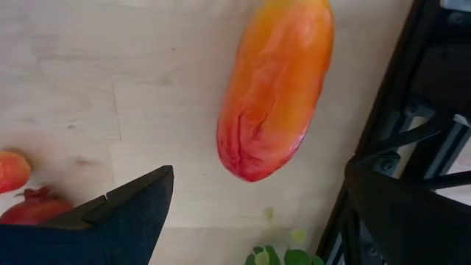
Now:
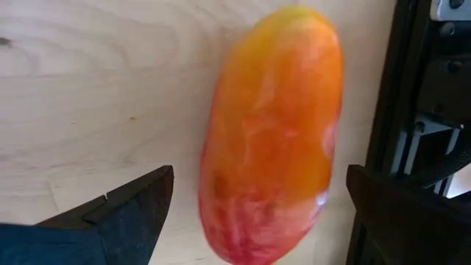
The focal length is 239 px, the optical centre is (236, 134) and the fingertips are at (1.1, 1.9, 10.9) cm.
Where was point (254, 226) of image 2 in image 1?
[247, 139]
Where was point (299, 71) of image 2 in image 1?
[295, 34]
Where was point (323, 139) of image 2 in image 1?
[308, 84]
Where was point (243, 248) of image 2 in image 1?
[239, 155]
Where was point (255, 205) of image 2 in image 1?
[251, 123]
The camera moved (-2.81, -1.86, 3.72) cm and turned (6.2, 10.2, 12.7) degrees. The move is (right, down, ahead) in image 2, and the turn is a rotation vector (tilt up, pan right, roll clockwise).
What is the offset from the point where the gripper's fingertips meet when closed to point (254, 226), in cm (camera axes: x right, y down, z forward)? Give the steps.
Match in image 1: (247, 139)
Lens distortion: small
Corrected for the turn = (247, 139) rotated by (-6.2, -10.2, -12.7) degrees = (208, 167)
Shift in y = 167 - 226 = -59 px
Pixels from centre = 167 - 134 = 33 px
Depth = (focal length * move down - pixels from centre * move ahead) / shift = (239 * (-1.86) - 33 * 3.72) / (-59) = (-444.54 - 122.76) / (-59) = -567.3 / (-59) = 9.6 cm
Right of the camera = (x - centre x) * depth / focal length = (254 - 236) * 9.6 / 239 = 0.7 cm
Down from the camera = (y - centre y) * depth / focal length = (226 - 134) * 9.6 / 239 = 3.7 cm
From the fingertips = (right, down, depth) - fingertips = (0.7, 3.7, 9.6) - (1.1, 1.9, 10.9) = (-0.4, 1.8, -1.3) cm
Would the fingertips close on that exact spot? maybe
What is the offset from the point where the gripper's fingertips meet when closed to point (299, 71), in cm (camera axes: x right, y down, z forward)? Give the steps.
Match in image 1: (295, 34)
Lens distortion: small
Corrected for the turn = (295, 34) rotated by (-6.2, -10.2, -12.7) degrees = (231, 59)
Shift in x = 231 - 299 = -68 px
Pixels from centre = 231 - 236 = -5 px
Depth = (focal length * move right - pixels from centre * move ahead) / shift = (239 * (-2.81) - (-5) * 3.72) / (-68) = (-671.59 - (-18.6)) / (-68) = -652.99 / (-68) = 9.6 cm
Right of the camera = (x - centre x) * depth / focal length = (299 - 236) * 9.6 / 239 = 2.5 cm
Down from the camera = (y - centre y) * depth / focal length = (71 - 134) * 9.6 / 239 = -2.5 cm
From the fingertips = (right, down, depth) - fingertips = (2.5, -2.5, 9.6) - (1.1, 1.9, 10.9) = (1.4, -4.4, -1.3) cm
Would the fingertips close on that exact spot? no
